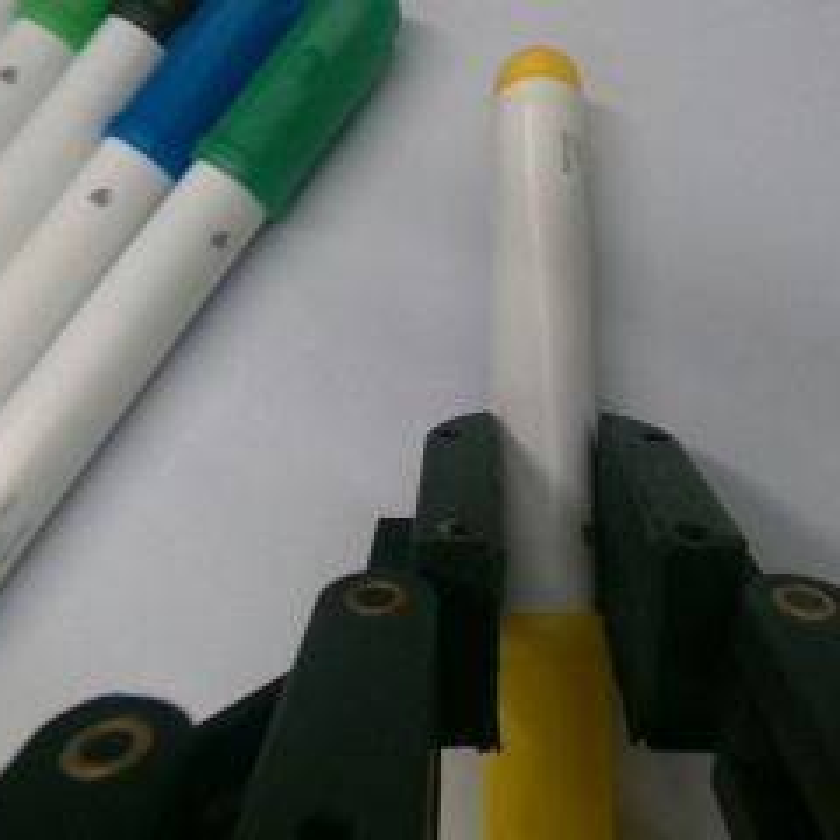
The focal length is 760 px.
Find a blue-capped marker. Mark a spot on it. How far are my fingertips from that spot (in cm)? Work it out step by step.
Where the fingertips would meet: pixel (528, 464), depth ≈ 11.2 cm
Blue-capped marker: pixel (120, 183), depth ≈ 13.0 cm
Forward = object depth - fingertip depth = 13.0 - 11.2 = 1.8 cm
Right of the fingertips ≈ -6.8 cm
Down from the fingertips ≈ -4.7 cm
Total distance = sqrt(forward^2 + right^2 + down^2) = sqrt(1.8^2 + (-6.8)^2 + (-4.7)^2) = 8.5 cm
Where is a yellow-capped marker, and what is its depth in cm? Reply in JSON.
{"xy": [547, 775], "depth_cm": 8.1}
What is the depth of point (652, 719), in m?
0.074
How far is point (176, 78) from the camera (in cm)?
13.3
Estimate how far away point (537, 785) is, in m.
0.081
